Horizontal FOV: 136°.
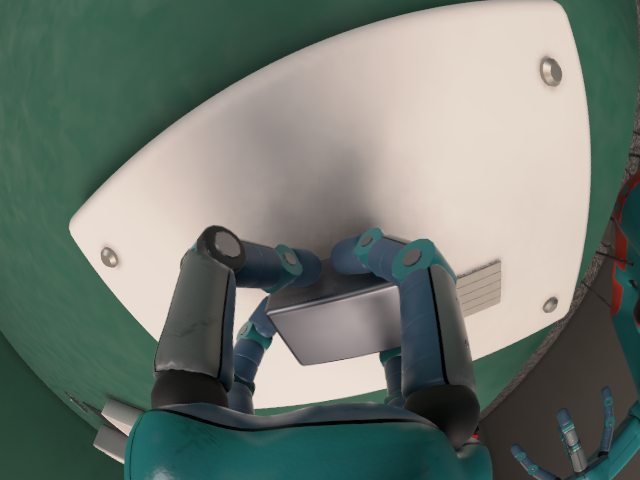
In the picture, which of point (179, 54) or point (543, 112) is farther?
point (179, 54)

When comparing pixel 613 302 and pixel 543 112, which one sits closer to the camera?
pixel 543 112

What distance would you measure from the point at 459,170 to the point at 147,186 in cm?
16.7

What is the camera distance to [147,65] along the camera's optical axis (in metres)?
0.122

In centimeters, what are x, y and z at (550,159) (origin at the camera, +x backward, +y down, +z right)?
(-11.0, -4.6, 13.3)

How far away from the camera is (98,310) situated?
241 mm

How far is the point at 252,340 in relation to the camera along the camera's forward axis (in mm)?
119

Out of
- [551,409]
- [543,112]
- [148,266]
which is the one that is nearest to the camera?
[543,112]

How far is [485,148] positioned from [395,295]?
8.7 centimetres

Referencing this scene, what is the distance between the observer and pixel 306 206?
13.2cm

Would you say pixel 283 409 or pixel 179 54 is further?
pixel 283 409

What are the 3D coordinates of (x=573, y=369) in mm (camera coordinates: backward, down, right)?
(-1149, 927, 1814)

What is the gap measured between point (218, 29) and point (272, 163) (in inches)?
3.67

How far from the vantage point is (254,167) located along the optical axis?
12.3cm

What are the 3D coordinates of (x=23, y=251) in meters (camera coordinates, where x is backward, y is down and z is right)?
(-0.206, 0.016, -0.406)

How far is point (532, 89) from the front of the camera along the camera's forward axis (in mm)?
93

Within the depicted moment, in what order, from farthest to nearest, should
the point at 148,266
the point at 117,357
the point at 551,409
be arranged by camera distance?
the point at 551,409 > the point at 117,357 > the point at 148,266

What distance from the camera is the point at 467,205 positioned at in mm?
128

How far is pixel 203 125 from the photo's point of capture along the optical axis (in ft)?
0.368

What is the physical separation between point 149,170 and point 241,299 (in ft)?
0.318

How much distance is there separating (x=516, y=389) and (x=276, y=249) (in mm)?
2804

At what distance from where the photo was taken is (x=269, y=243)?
0.144 metres

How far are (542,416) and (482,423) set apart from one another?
977 millimetres
